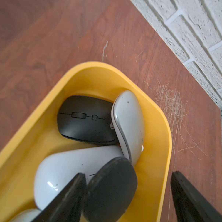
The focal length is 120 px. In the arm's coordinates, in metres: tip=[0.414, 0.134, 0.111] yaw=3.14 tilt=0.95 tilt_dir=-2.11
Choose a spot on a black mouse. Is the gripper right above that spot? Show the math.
Black mouse: at (84, 119)
Where the gripper would land: (95, 169)
Offset right in the picture ~ -0.019 m
Offset up in the picture ~ 0.055 m
Picture right, in the arm's axes = (cos(yaw), sin(yaw)) = (cos(3.14), sin(3.14)) = (-1.000, 0.002)
Picture up, in the arm's axes = (-sin(yaw), cos(yaw)) = (-0.002, -1.000)
Move = offset right * picture right + offset up * picture up = -0.019 * (-1.000, 0.002) + 0.055 * (-0.002, -1.000) = (0.019, -0.055) m
Goal = tip + move = (0.414, 0.134) + (0.019, -0.055) = (0.433, 0.079) m
Length of the move = sqrt(0.019**2 + (-0.055)**2) = 0.058 m
Lined up (within 0.02 m)? 0.058 >= 0.02, so no
